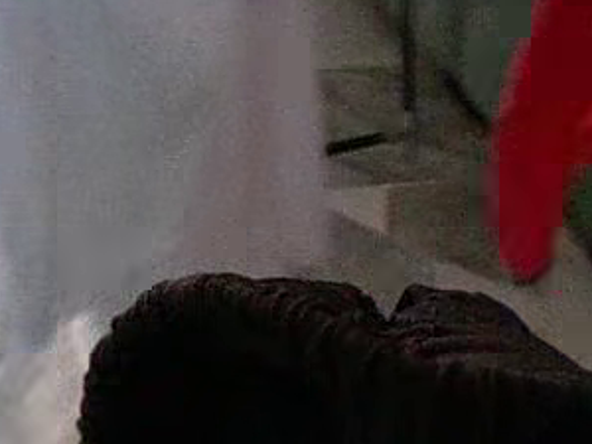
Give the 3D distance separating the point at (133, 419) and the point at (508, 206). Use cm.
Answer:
Close to 67.7 cm.
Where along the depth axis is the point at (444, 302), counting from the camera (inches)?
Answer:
The camera is 2.9 in from the point at (444, 302).
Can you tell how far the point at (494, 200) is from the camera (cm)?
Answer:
Maybe 71.4 cm.
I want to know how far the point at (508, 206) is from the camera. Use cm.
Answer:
It's roughly 71.3 cm from the lens.
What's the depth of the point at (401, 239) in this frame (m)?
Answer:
1.102 m from the camera.
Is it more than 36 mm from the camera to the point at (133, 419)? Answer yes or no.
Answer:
yes
